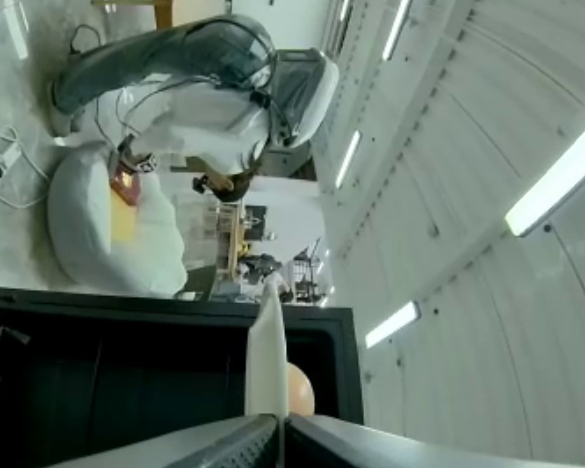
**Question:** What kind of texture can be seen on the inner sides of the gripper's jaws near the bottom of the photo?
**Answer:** The dark inner sides of the jaws have a ridged texture.

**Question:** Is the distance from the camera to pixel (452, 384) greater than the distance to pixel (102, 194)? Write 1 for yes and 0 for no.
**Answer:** 1

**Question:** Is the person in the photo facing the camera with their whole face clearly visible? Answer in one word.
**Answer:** No

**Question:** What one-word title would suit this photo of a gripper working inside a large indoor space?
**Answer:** Workshop

